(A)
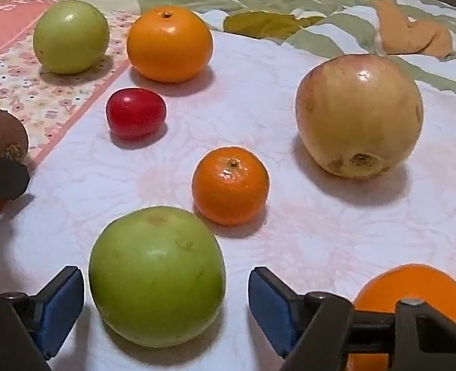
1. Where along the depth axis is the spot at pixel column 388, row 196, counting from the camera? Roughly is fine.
Close to 24 centimeters.
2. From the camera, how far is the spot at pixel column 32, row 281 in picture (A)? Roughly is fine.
Its depth is about 17 centimeters.
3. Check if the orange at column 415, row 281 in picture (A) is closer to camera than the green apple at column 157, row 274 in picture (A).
No.
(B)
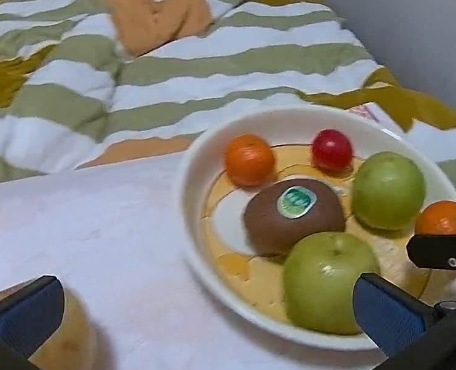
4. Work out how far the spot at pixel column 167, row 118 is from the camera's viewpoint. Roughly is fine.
66 centimeters.
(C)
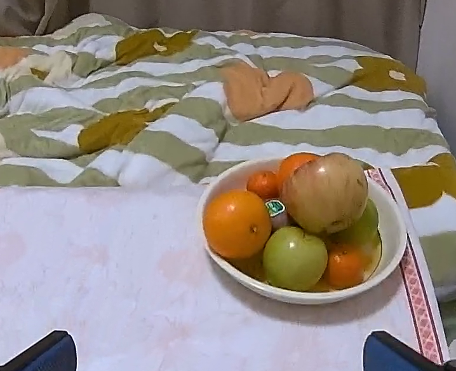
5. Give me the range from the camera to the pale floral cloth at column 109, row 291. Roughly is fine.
41 centimeters.
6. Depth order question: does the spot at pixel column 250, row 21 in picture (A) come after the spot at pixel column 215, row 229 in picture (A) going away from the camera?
Yes.
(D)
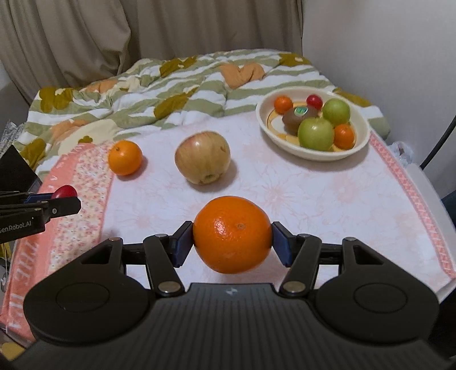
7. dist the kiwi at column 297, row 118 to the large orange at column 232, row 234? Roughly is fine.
About 25 centimeters, straight-line.
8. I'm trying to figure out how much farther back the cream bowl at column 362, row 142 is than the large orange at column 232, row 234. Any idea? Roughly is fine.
The gap is 17 centimeters.
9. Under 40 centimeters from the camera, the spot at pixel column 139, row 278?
Yes.
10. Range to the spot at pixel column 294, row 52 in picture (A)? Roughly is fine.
Close to 34 centimeters.
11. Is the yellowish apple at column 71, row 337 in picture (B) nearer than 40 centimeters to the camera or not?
Yes.
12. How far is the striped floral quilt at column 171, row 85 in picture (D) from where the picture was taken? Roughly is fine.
It's roughly 90 centimeters from the lens.
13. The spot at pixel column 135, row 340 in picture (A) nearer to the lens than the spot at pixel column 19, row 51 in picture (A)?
Yes.
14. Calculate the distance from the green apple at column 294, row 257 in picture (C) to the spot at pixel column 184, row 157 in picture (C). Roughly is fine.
51 centimeters or so.
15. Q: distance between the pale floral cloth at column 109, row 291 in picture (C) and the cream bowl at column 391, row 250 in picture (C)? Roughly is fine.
Just about 26 centimeters.
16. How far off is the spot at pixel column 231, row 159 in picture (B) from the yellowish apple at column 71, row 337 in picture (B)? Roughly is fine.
About 17 centimeters apart.
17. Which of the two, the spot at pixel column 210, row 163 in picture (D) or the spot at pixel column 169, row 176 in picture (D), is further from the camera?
The spot at pixel column 169, row 176 in picture (D), by depth.
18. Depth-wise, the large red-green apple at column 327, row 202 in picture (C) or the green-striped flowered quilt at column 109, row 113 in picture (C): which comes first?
It looks like the large red-green apple is nearer.
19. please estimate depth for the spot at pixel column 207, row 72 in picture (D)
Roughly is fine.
Roughly 94 centimeters.
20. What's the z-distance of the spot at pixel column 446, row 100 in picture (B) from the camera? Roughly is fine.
Estimated at 88 centimeters.
